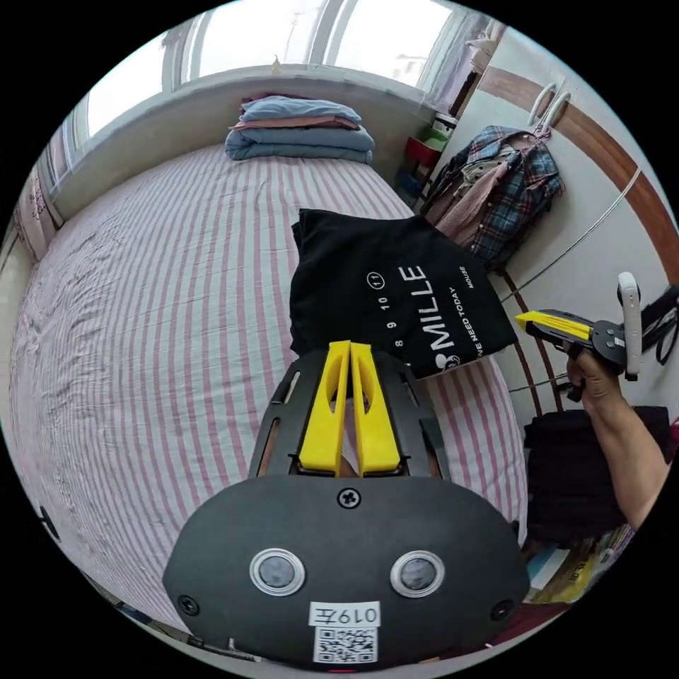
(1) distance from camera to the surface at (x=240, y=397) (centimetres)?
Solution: 31.0 cm
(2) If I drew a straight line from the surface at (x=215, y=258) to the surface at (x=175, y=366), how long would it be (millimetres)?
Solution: 259 mm
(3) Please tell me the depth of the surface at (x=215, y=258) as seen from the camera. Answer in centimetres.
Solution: 38.6 cm
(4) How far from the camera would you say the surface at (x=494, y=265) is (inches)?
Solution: 32.2 in
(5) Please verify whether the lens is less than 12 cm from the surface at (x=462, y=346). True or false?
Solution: false
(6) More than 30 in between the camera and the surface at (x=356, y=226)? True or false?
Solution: false
